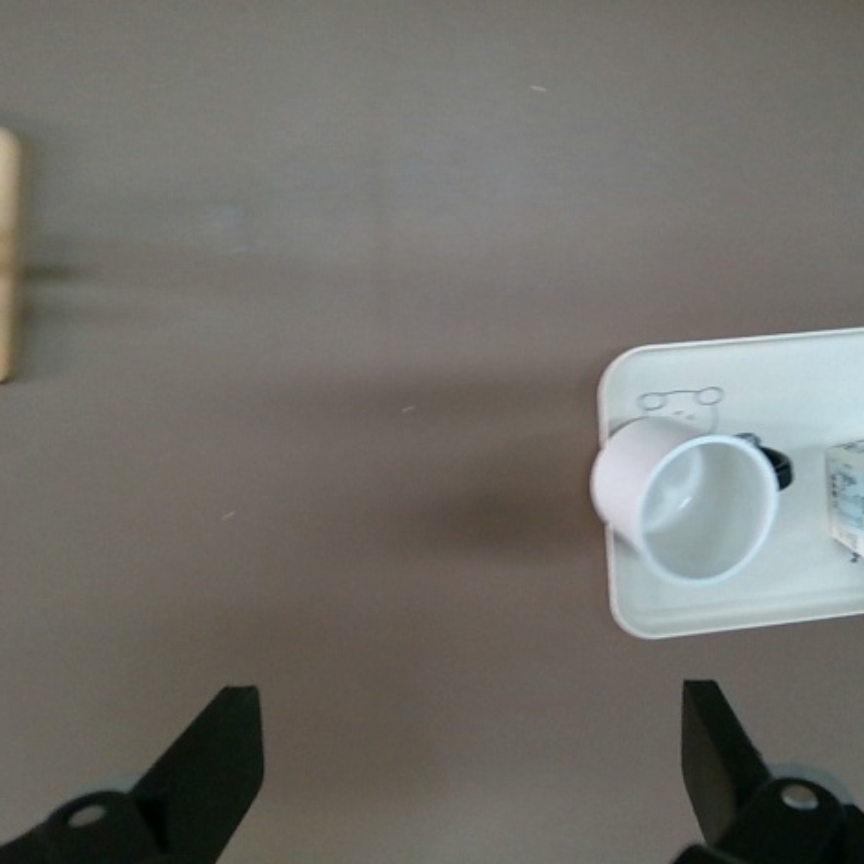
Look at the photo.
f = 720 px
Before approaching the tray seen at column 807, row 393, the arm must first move 21.5 cm to the right and 5.8 cm up.
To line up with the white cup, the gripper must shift right.
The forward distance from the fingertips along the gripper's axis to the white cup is 35.9 cm.
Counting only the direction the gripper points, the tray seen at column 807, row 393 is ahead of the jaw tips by 35.4 cm.
